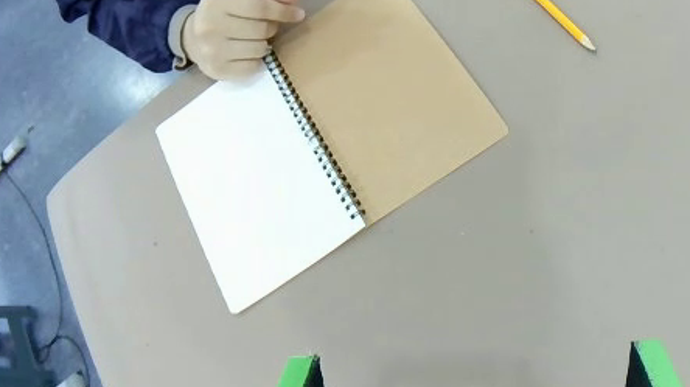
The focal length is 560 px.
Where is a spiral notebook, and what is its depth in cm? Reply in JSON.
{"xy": [395, 97], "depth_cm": 47.0}
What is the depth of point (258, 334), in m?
0.444
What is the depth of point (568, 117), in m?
0.434
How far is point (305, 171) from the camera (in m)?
0.468
